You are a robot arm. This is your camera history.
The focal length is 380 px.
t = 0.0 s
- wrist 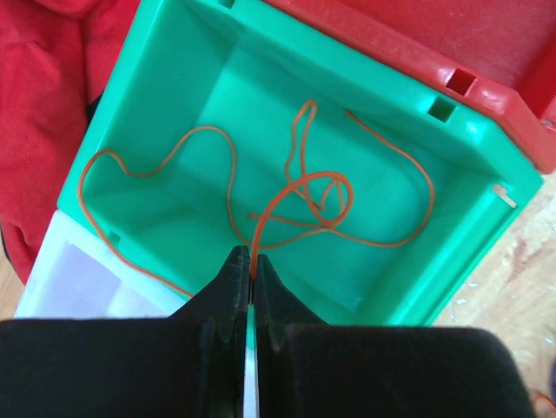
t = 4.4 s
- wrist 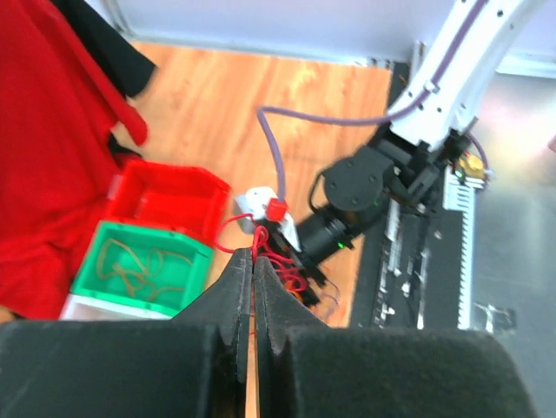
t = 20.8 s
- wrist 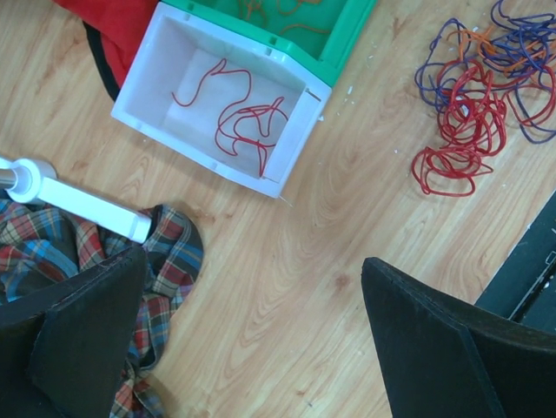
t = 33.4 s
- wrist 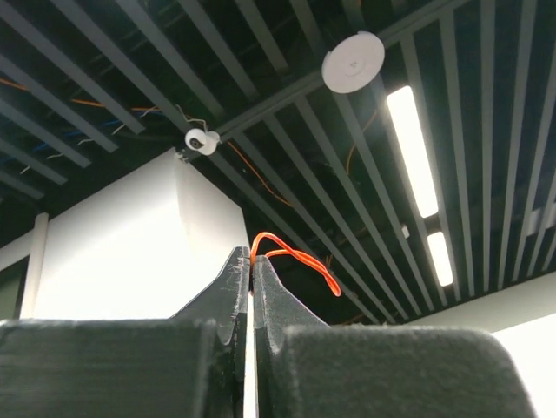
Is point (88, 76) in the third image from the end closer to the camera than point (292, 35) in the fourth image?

Yes

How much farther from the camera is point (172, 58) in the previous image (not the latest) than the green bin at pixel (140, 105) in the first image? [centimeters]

22.6 centimetres

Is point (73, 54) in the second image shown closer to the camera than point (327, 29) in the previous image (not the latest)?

No

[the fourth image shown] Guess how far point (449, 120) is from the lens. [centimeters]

192.3 centimetres

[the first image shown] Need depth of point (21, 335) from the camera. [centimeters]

3.2 centimetres

